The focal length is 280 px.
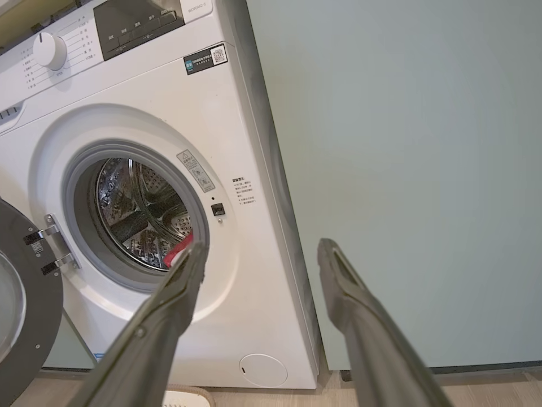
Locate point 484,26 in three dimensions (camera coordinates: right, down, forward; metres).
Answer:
(0.272, -0.225, 0.346)

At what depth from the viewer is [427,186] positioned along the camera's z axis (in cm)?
42.4

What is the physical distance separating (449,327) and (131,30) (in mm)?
733

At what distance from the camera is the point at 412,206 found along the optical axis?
17.20 inches

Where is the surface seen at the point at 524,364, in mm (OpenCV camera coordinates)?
(482, 306, 517)

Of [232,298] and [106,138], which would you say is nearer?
[106,138]

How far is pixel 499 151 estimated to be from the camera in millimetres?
393

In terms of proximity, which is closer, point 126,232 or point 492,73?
point 492,73

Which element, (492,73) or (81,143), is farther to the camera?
(81,143)

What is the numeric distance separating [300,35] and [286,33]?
20mm

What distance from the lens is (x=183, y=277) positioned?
0.283 ft

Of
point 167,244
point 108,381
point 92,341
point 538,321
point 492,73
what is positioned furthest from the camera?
point 167,244

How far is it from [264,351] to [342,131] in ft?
1.563

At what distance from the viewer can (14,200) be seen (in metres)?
0.553

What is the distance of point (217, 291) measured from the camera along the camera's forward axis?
0.570 meters

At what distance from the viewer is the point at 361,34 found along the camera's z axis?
1.205 ft

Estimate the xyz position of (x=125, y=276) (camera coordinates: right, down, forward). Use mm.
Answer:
(-330, 165, 612)

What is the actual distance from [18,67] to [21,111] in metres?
0.077

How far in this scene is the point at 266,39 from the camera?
1.261ft

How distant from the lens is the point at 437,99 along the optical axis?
1.251 feet

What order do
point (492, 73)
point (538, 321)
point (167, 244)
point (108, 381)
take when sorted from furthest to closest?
point (167, 244) → point (538, 321) → point (492, 73) → point (108, 381)

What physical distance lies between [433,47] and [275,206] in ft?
1.028
